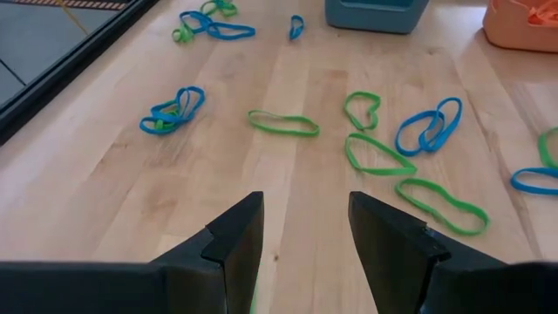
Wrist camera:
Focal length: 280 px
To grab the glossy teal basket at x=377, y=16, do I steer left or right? right
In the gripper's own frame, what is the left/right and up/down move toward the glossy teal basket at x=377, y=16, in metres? 0.127 right; 0.112 up
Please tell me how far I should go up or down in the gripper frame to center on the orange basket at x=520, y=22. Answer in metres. 0.099 up
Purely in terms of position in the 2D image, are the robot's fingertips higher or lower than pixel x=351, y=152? lower
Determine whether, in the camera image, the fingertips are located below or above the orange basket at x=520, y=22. below
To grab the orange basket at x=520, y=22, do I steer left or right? right
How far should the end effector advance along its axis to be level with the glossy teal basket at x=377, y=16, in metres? 0.356
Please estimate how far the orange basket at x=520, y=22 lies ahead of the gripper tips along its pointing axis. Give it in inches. 12.0
